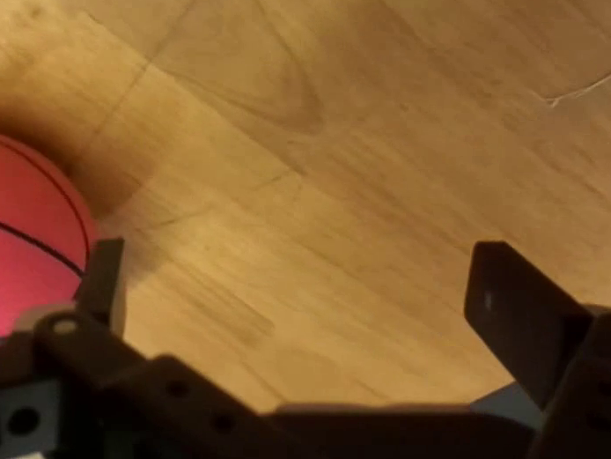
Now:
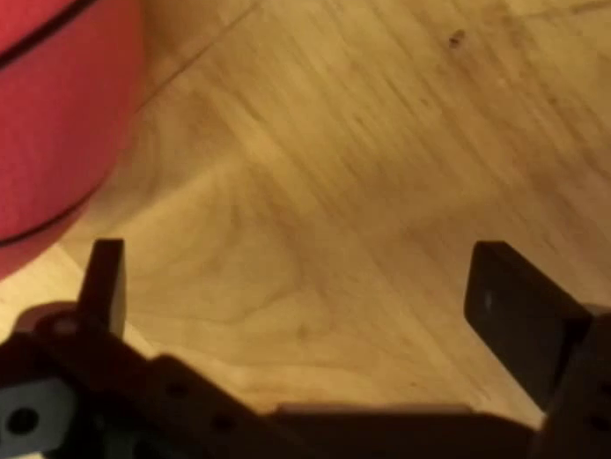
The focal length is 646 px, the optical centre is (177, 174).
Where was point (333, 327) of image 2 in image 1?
hidden
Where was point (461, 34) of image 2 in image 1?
[119, 235]
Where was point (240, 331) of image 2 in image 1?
hidden
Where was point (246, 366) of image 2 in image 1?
hidden
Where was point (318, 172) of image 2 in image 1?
hidden
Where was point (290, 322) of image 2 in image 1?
hidden
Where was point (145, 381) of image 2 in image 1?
on the gripper
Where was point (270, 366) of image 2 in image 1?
hidden
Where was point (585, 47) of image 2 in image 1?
[174, 237]
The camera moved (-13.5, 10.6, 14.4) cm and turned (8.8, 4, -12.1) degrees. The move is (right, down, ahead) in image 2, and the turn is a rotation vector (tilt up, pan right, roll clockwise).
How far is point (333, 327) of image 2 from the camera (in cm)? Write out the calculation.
In image 1: hidden, so can't triangulate
Estimated depth ~ 20.7 cm
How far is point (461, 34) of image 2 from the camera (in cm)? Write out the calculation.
In image 1: (119, 235)
Lens distortion: small
Without the rotation = (119, 235) rotated by (-8.8, -4, 12.1) degrees = (49, 319)
Disparity in x = 49 - 461 = -412 px
Pixels from centre = 49 - 177 = -128 px
Depth = (focal length * move right - pixels from centre * move ahead) / disparity = (646 * (-13.5) - (-128) * 14.4) / (-412) = (-8721 - (-1843.2)) / (-412) = -6877.8 / (-412) = 16.7 cm
